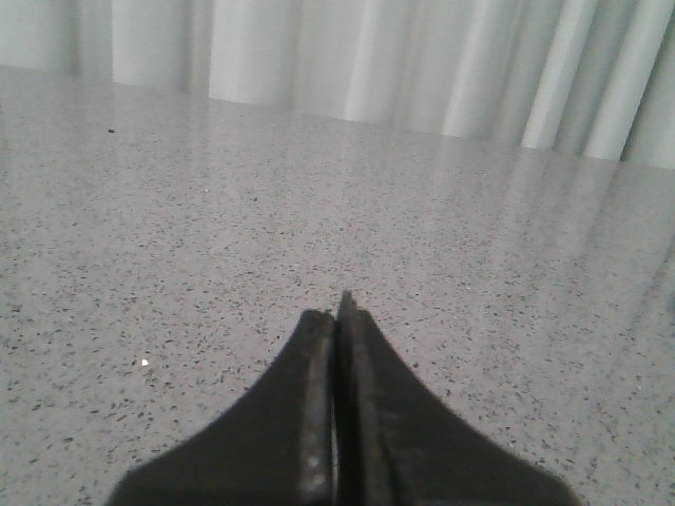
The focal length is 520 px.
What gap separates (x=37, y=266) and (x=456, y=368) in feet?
0.723

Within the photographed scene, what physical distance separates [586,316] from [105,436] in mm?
261

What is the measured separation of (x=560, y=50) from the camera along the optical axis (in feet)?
2.133

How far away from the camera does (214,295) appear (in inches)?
10.67

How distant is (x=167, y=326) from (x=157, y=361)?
25mm

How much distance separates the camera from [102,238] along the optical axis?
0.310 meters

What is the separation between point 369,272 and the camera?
1.048ft

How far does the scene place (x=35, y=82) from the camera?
63.2 centimetres

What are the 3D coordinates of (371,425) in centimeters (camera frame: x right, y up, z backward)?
(0.5, -2.8, -7.4)

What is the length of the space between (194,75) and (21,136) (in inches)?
11.46

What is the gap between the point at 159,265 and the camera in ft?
0.957

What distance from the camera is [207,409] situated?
0.200 m

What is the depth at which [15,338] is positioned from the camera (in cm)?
22.1

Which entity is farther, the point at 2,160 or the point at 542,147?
the point at 542,147

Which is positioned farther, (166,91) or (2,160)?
(166,91)

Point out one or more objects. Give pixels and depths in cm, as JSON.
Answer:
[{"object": "speckled grey table", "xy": [212, 233], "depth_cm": 33.6}]

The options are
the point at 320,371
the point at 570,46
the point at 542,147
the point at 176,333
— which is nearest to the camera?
the point at 320,371

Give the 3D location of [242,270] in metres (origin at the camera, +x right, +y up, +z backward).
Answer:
(-0.056, -0.024, -0.299)
